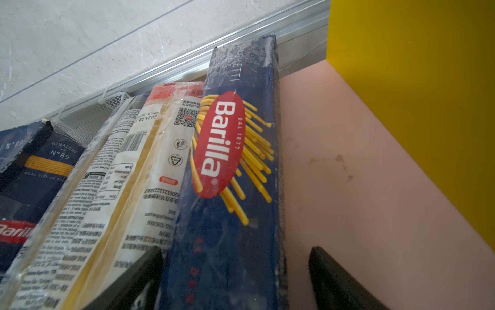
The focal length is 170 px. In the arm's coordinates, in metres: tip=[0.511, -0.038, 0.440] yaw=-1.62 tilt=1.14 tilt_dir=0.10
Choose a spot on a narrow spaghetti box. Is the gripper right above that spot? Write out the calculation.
Narrow spaghetti box: at (235, 166)
Going straight down, the gripper lands at: (236, 254)
Gap right in the image ≈ 0.008 m
Gap up in the image ≈ 0.035 m
Image right, in the arm's axes = (cos(yaw), sin(yaw)) = (cos(-1.62), sin(-1.62)) = (-0.049, -0.999)
Image up, in the arm's axes = (-sin(yaw), cos(yaw)) = (0.999, -0.049)
Move = gap right × image right + gap up × image up = 0.008 × (-0.049, -0.999) + 0.035 × (0.999, -0.049) = (0.035, -0.010) m
Goal = tip + move = (0.511, -0.038) + (0.035, -0.010) = (0.546, -0.048) m
Length of the move = √(0.035² + (-0.010)²) = 0.036 m
Lined up (within 0.02 m)? 0.036 ≥ 0.02, so no
